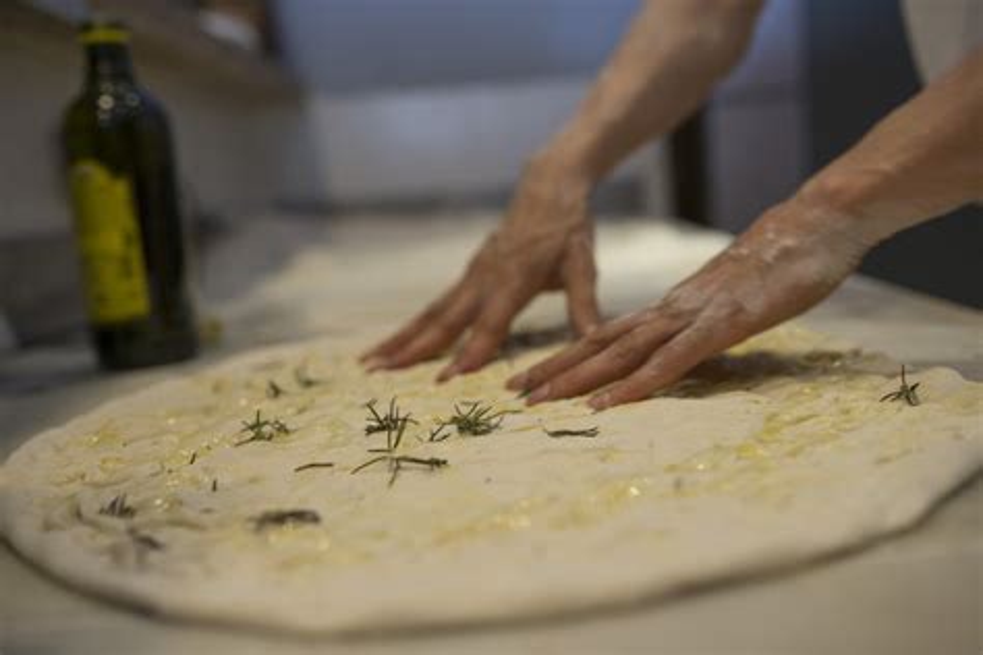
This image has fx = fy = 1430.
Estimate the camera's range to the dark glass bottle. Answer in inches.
It's about 44.2 inches away.
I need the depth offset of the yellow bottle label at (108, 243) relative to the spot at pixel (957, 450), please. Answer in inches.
The yellow bottle label at (108, 243) is farther by 14.3 inches.
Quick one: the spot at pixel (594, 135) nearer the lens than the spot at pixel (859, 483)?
No.
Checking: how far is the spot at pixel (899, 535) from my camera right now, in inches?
Approximately 28.1 inches.
